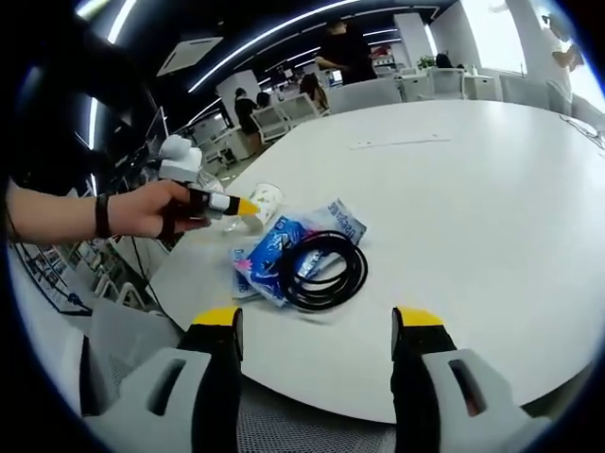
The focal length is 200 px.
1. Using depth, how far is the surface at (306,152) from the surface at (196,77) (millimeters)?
approx. 5229 millimeters
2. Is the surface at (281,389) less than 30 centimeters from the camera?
yes
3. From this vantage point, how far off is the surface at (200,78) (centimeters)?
approx. 354 centimeters
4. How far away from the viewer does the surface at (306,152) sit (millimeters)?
approx. 662 millimeters
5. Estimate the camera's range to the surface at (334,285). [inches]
approx. 9 inches
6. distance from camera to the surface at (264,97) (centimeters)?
approx. 256 centimeters
